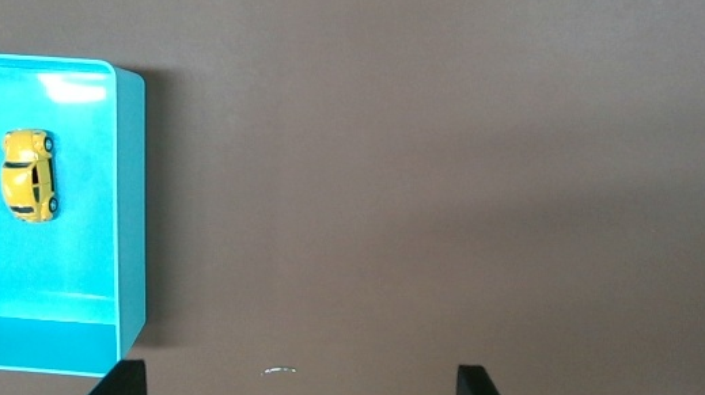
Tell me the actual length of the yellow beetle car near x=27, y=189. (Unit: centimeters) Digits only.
10.2
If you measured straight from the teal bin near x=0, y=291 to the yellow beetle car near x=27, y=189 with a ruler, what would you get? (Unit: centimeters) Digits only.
15.2
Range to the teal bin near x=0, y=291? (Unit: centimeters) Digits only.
63.2
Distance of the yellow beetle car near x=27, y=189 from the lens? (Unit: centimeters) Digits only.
57.3
